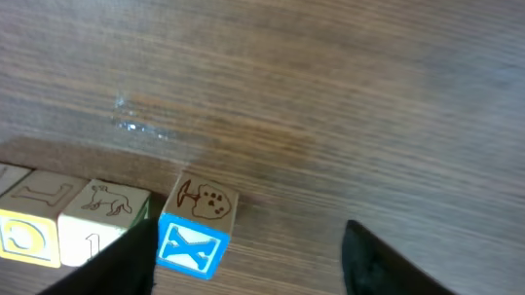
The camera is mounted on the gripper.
Prompt: Toward the brown drawing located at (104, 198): must the yellow-marked cube located at (24, 211) shift left or right in the frame?
Response: right

Prompt: Would the fingertips go beyond being level with the yellow-marked cube located at (24, 211) if the gripper moved 1cm the way it points? True or false?
Response: false

